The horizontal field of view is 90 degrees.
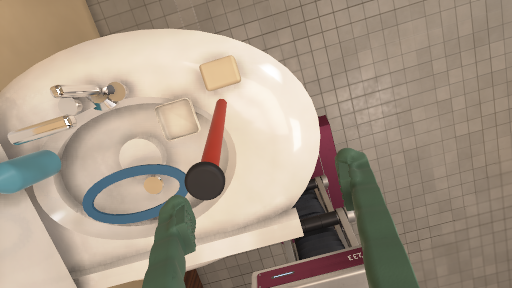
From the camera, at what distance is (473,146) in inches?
61.46

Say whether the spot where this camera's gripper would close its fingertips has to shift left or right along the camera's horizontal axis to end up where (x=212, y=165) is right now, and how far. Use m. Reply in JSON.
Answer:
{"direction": "left", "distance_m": 0.043}

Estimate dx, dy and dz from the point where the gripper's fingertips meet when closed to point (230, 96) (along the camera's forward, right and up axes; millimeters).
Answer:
(439, -65, 142)

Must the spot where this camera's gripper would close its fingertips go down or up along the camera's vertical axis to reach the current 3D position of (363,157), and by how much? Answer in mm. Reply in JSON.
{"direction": "up", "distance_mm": 22}

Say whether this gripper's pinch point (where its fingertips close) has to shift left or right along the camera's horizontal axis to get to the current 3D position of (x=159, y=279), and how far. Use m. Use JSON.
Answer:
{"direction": "left", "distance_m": 0.041}

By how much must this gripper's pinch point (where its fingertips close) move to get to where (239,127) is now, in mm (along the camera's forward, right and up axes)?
(464, -46, 70)

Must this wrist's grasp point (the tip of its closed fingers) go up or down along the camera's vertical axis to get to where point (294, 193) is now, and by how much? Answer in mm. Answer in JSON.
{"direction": "down", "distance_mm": 103}

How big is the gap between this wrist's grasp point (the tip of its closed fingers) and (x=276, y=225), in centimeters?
51.0

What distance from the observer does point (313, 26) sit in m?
1.406

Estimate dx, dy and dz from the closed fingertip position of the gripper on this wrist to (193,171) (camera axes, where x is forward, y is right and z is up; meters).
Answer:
(0.051, -0.059, 0.006)

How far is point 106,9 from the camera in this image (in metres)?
1.385

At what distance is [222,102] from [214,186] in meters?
0.237

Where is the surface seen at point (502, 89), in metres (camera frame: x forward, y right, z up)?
(1.485, 1.425, 0.315)

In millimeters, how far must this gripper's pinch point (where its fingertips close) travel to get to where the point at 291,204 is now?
563

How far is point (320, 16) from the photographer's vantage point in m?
1.395

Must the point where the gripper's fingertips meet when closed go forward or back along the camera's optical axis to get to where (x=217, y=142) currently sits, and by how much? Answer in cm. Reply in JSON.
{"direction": "forward", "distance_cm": 12.3}

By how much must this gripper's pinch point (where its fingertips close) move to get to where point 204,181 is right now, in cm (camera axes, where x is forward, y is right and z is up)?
(5.4, -5.0, -0.3)

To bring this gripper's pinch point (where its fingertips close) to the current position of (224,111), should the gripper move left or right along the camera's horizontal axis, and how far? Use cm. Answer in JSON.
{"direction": "left", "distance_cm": 5.5}
